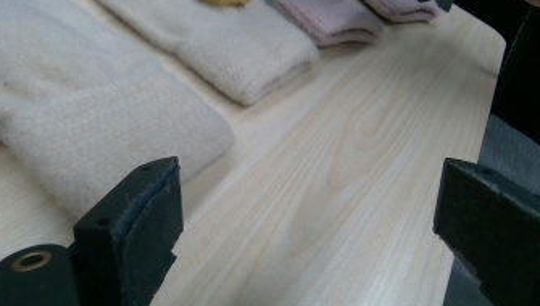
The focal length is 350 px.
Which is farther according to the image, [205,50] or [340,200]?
[205,50]

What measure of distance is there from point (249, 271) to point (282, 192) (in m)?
0.042

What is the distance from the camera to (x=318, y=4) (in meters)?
0.251

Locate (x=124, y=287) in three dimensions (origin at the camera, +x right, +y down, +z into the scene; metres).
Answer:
(-0.026, 0.025, 0.064)

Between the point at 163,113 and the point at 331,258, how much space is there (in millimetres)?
94

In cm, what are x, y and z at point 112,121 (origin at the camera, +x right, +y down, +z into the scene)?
(-6.0, -1.2, 13.5)

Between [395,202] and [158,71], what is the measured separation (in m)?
0.135

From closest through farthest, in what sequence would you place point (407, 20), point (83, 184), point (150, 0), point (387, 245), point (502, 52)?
point (83, 184), point (387, 245), point (150, 0), point (407, 20), point (502, 52)

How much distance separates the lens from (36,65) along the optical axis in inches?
6.10

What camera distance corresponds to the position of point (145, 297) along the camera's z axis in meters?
0.073

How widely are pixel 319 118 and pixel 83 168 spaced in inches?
5.00

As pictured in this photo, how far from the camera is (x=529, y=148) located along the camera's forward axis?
4.203ft

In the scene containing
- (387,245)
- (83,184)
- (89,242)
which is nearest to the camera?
(89,242)

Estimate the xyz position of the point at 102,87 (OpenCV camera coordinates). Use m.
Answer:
(-0.069, -0.027, 0.145)

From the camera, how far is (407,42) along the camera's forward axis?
0.301 metres

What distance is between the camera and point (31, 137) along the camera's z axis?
0.119m

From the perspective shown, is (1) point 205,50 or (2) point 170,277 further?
(1) point 205,50

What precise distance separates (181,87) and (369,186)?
107mm

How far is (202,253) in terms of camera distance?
0.440 feet

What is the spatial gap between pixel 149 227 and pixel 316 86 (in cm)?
16.8

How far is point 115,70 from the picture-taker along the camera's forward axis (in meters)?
0.168

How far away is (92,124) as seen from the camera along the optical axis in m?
0.131

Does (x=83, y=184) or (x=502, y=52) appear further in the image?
(x=502, y=52)
